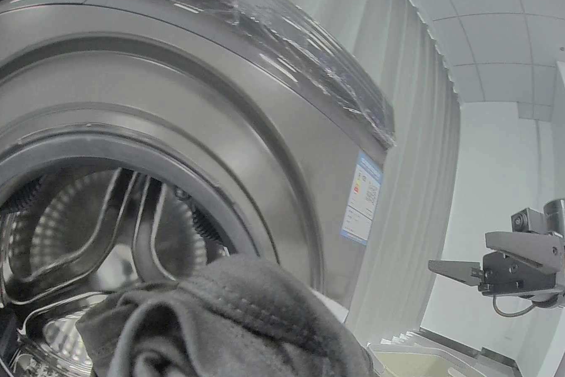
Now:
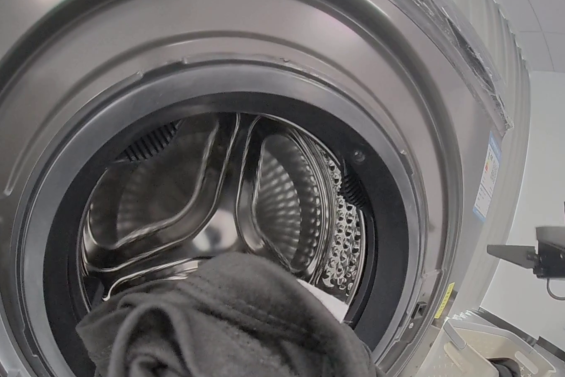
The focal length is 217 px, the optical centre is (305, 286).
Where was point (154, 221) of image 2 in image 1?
[62, 256]
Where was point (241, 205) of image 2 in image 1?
[140, 241]
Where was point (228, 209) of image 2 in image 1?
[126, 245]
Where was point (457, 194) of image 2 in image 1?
[311, 219]
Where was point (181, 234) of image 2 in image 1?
[85, 269]
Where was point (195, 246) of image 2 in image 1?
[100, 280]
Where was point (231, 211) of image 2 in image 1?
[129, 247]
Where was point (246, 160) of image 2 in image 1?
[147, 198]
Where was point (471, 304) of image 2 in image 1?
[411, 325]
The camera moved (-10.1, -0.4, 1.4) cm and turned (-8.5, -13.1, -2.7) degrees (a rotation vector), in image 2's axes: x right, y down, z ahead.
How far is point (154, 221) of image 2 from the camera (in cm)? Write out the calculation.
Same point in image 1: (62, 256)
Lens distortion: too large to triangulate
Estimated depth ~ 31.2 cm
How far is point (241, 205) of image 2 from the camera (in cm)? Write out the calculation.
Same point in image 1: (140, 241)
Lens distortion: too large to triangulate
Estimated depth ~ 36.0 cm
